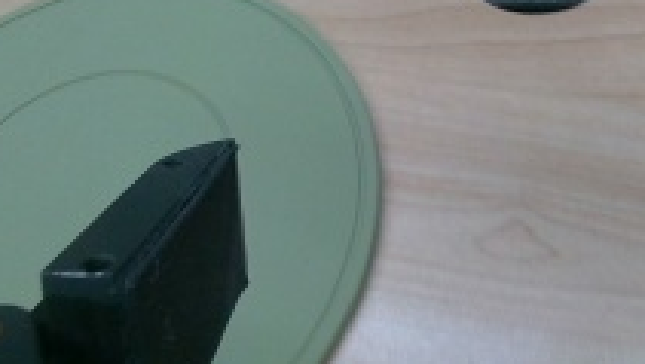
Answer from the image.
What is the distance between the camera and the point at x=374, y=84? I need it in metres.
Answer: 0.198 metres
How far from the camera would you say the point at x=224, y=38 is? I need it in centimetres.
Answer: 21.5 centimetres
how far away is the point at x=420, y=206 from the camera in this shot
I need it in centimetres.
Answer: 17.9 centimetres
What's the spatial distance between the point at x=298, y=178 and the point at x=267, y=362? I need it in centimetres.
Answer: 4.9 centimetres
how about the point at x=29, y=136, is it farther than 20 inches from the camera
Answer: no
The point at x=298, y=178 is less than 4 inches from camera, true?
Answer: no
